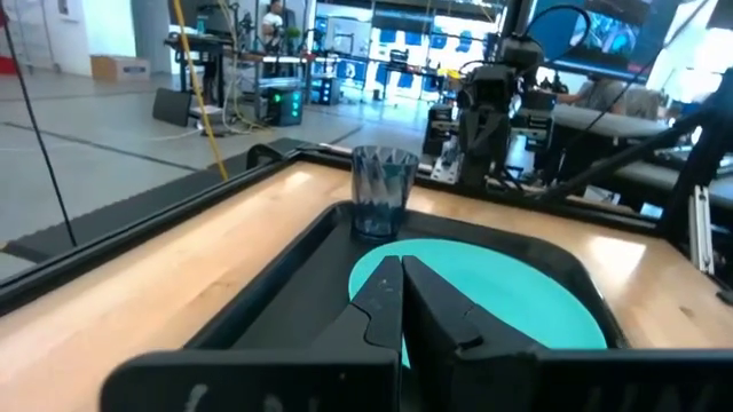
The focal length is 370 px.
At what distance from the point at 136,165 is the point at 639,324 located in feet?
11.214

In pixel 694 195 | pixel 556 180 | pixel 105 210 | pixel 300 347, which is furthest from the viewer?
pixel 105 210

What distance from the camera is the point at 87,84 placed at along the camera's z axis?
5260mm

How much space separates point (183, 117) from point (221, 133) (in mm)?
496

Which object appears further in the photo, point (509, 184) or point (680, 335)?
point (509, 184)

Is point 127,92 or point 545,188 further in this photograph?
point 127,92

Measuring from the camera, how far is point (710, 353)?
0.034m

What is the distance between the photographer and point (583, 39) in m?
1.087

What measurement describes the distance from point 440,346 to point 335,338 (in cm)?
2.0

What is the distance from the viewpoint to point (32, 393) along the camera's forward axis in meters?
0.242

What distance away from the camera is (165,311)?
330mm

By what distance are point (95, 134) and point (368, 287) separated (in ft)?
14.621

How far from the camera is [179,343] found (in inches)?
11.75

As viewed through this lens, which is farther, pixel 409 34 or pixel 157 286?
pixel 409 34

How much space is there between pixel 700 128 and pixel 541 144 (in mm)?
317

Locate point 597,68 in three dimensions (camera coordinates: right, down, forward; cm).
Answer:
(73.1, -45.4, 117.6)

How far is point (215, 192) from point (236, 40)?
4.432m

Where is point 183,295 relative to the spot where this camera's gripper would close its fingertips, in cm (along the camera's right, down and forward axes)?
(-18.8, 6.4, 24.3)

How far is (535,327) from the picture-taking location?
37.8 centimetres

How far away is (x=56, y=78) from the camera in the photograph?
5.271 meters

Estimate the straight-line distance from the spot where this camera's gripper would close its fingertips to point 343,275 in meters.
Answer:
0.323

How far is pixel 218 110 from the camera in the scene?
455.8 centimetres

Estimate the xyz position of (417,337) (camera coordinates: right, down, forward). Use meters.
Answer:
(0.011, 0.029, 0.084)

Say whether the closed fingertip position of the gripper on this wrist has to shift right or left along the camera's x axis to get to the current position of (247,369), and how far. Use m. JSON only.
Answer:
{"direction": "left", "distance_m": 0.022}

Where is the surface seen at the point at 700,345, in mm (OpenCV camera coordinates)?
(356, 146, 395)

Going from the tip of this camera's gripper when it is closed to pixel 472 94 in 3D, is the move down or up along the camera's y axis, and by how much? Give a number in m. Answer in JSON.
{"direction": "up", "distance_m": 0.196}

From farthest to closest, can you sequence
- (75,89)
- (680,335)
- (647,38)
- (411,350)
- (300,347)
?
(75,89) → (647,38) → (680,335) → (300,347) → (411,350)
